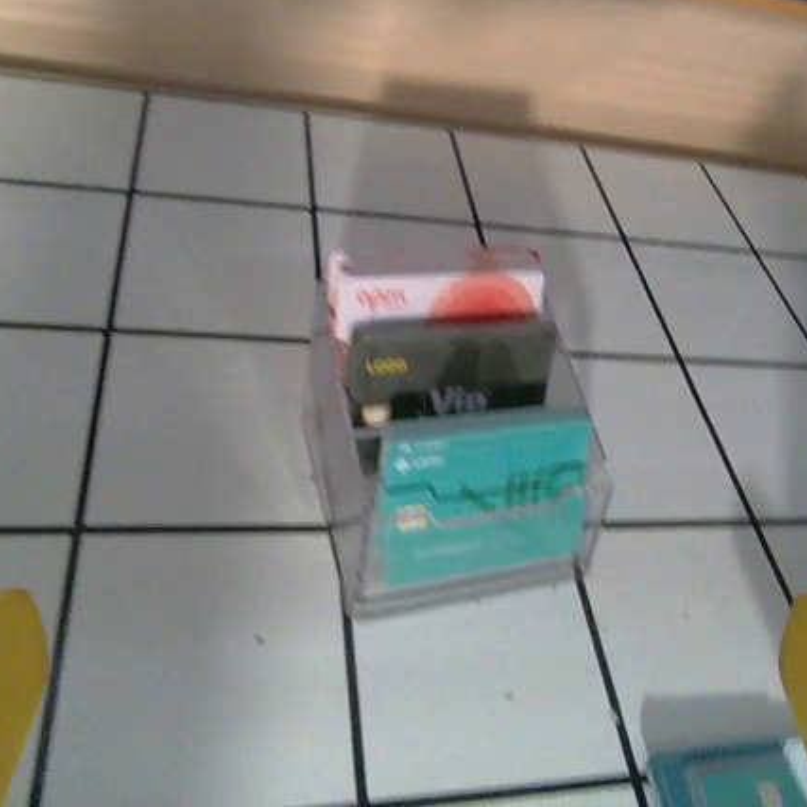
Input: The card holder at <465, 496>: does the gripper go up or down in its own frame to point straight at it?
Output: down
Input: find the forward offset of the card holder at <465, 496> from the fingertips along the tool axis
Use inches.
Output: 6.4
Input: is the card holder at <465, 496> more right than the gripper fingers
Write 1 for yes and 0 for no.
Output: 1
